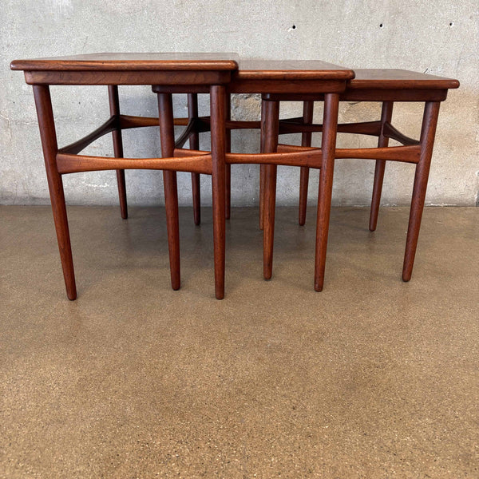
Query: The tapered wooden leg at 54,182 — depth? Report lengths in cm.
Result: Somewhere near 149 cm.
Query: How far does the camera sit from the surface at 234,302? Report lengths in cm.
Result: Around 157 cm.
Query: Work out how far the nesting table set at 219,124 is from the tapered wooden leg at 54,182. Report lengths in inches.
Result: My estimate is 15 in.
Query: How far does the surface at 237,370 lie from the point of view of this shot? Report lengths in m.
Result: Approximately 1.33 m.
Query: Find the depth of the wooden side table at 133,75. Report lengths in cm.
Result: About 139 cm.
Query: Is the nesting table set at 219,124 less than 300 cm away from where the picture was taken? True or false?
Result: True.
